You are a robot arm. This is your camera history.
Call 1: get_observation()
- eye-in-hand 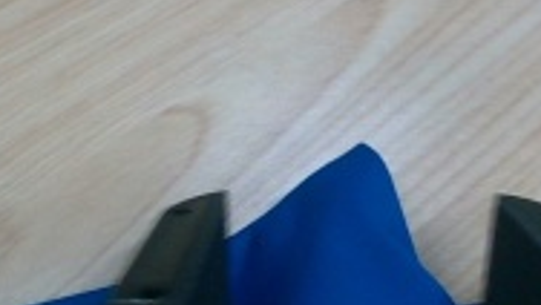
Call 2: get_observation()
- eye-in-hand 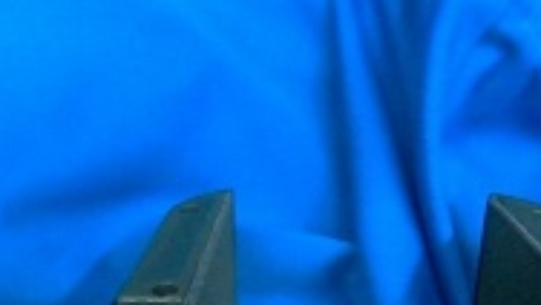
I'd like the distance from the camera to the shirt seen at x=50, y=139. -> Somewhere near 0.108m.
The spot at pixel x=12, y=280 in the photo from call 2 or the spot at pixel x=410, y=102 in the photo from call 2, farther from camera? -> the spot at pixel x=410, y=102 in the photo from call 2
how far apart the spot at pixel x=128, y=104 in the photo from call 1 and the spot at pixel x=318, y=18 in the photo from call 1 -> roughly 0.047m
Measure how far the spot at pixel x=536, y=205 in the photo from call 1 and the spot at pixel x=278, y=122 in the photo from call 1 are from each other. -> approx 0.059m
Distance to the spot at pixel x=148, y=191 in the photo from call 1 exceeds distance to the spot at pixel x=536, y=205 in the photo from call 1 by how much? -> Close to 0.035m.
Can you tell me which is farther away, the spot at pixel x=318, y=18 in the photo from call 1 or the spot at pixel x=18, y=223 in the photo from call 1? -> The spot at pixel x=318, y=18 in the photo from call 1 is further.
